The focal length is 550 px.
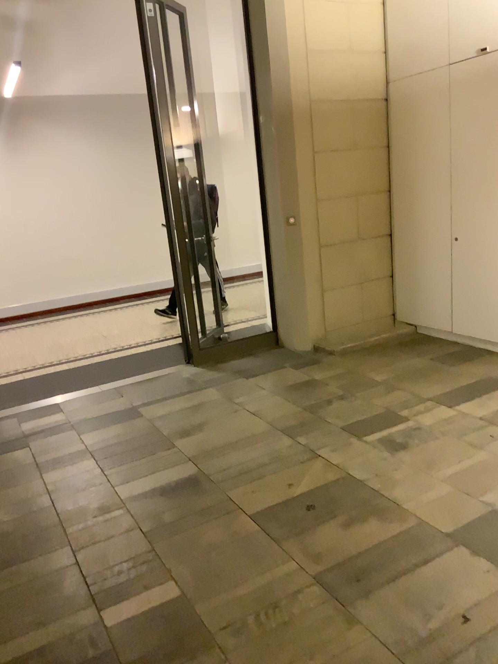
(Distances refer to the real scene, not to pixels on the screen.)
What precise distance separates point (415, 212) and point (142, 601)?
390 centimetres

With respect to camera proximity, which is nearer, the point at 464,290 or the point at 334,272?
the point at 464,290

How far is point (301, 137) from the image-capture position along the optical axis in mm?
4578

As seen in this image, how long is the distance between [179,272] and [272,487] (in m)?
2.41

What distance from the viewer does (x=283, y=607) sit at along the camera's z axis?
2010 mm

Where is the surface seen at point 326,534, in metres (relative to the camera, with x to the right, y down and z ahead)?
(0.34, 0.91, 2.39)

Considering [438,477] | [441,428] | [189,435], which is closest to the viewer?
[438,477]

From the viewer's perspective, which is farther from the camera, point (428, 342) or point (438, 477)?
point (428, 342)

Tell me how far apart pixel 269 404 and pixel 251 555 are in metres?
1.66

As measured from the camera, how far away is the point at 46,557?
7.99 feet

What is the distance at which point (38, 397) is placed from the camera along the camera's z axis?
447cm

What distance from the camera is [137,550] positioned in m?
2.42

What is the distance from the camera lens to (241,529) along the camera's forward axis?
2490 mm

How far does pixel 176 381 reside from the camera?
4566 mm

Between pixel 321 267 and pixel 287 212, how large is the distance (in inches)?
22.1

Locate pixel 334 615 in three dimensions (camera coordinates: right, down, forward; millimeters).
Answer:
(307, 1026, 1951)

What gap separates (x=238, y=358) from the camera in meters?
4.94

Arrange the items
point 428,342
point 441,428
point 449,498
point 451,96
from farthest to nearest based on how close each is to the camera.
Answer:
point 428,342 → point 451,96 → point 441,428 → point 449,498

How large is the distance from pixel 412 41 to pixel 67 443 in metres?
4.08

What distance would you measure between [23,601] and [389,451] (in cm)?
193

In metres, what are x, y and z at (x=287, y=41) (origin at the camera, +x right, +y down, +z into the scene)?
(0.32, -2.27, 4.42)

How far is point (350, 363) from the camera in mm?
4566

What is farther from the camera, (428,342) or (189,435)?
(428,342)
